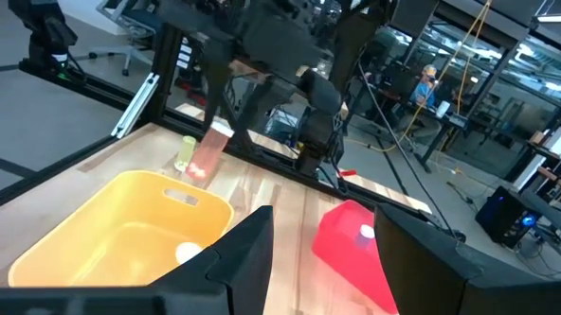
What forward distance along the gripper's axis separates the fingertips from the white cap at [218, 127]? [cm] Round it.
Around 21 centimeters.
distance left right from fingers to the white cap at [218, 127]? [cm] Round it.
Left 9 centimeters.
